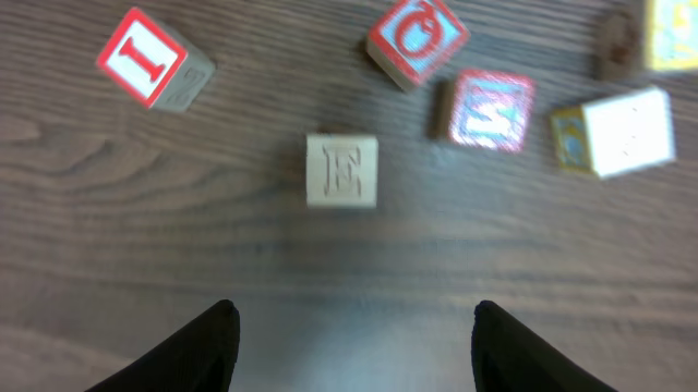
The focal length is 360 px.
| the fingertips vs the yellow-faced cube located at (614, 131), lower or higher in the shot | Lower. |
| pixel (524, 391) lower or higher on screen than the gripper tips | Lower. |
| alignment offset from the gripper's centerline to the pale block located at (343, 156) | Left by 0.2 cm; up by 2.2 cm. |
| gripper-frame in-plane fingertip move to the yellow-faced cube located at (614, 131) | Right by 10.8 cm; up by 3.3 cm. |
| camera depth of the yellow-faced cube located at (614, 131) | 14.3 cm. |
